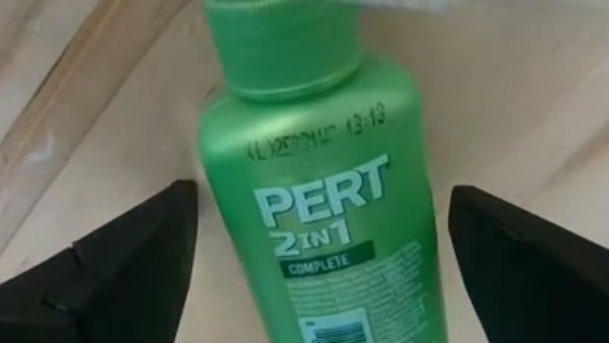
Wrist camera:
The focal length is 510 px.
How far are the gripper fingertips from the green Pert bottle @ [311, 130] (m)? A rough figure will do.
About 0.04 metres.
